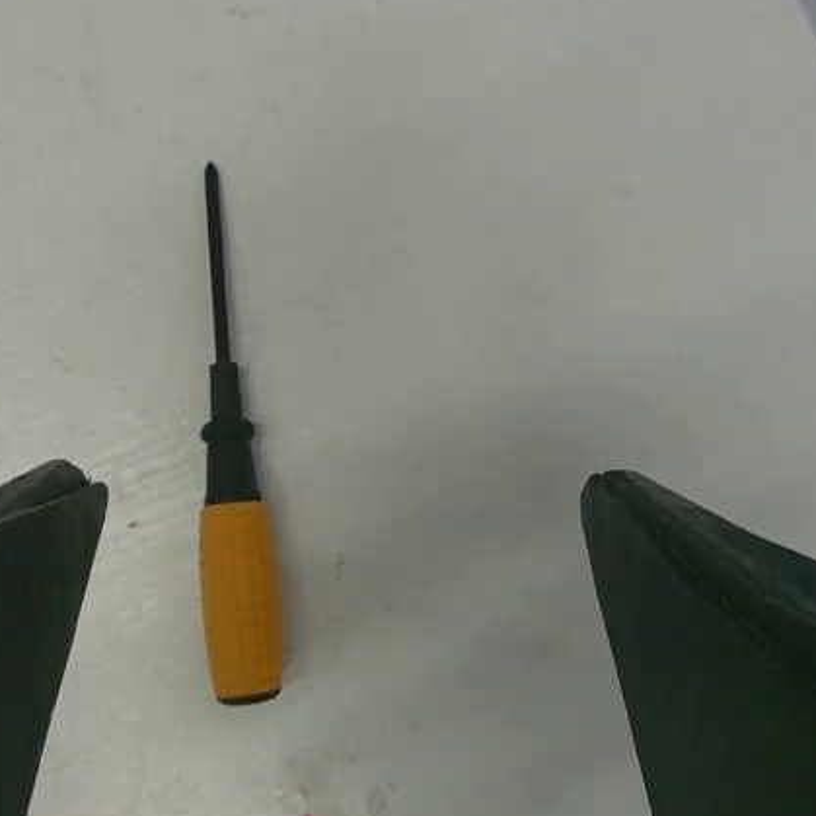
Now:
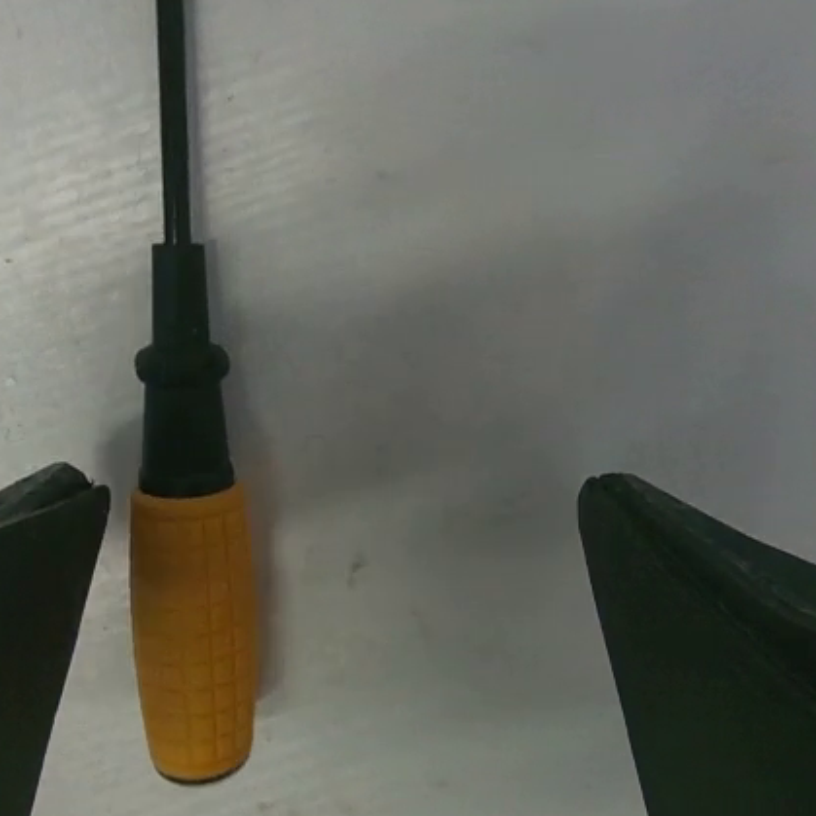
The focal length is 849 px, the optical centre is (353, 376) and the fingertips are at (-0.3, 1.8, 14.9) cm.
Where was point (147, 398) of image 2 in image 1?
[207, 452]
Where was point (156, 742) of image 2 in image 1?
[215, 673]
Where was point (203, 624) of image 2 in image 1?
[247, 581]
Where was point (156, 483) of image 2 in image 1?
[213, 498]
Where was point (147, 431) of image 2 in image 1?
[207, 471]
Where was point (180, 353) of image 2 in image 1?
[224, 420]
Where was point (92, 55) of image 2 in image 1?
[183, 277]
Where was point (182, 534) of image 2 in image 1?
[227, 524]
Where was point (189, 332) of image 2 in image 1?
[229, 410]
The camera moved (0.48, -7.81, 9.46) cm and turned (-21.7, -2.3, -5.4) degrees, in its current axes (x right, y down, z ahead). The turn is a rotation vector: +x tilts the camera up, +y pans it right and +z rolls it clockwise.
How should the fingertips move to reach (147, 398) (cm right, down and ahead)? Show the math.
Match in image 1: (207, 452)
Lens distortion: small
Corrected for the turn = (207, 452) rotated by (21.7, 2.3, 5.4) degrees = (246, 111)
Disparity in y = 111 - 398 = -287 px
Pixels from centre = 111 - 376 = -265 px
Depth = (focal length · move down - pixels from centre · move ahead) / disparity = (849 · (-7.81) - (-265) · 9.46) / (-287) = (-6630.69 - (-2506.9)) / (-287) = -4123.79 / (-287) = 14.4 cm
Right of the camera = (x - centre x) · depth / focal length = (147 - 353) · 14.4 / 849 = -3.5 cm
Down from the camera = (y - centre y) · depth / focal length = (398 - 376) · 14.4 / 849 = 0.4 cm
Offset = (right, down, depth) - fingertips = (-3.5, 0.4, 14.4) - (-0.3, 1.8, 14.9) = (-3.2, -1.4, -0.5) cm
Is that point where the fingertips would close? maybe
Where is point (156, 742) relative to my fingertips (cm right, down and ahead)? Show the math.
Match in image 1: (215, 673)
Lens distortion: small
Corrected for the turn = (215, 673) rotated by (21.7, 2.3, 5.4) degrees = (245, 328)
Disparity in y = 328 - 742 = -414 px
Pixels from centre = 328 - 376 = -48 px
Depth = (focal length · move down - pixels from centre · move ahead) / disparity = (849 · (-7.81) - (-48) · 9.46) / (-414) = (-6630.69 - (-454.08)) / (-414) = -6176.61 / (-414) = 14.9 cm
Right of the camera = (x - centre x) · depth / focal length = (156 - 353) · 14.9 / 849 = -3.5 cm
Down from the camera = (y - centre y) · depth / focal length = (742 - 376) · 14.9 / 849 = 6.4 cm
Offset = (right, down, depth) - fingertips = (-3.5, 6.4, 14.9) - (-0.3, 1.8, 14.9) = (-3.2, 4.6, 0.0) cm
Is that point where the fingertips would close? no
